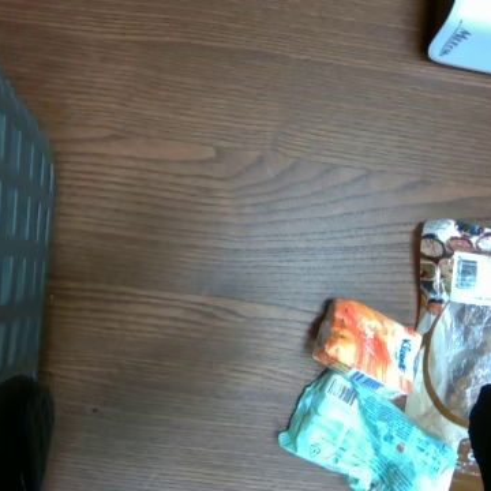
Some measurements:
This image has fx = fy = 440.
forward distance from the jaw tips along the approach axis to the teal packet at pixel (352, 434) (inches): 7
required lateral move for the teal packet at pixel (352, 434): right
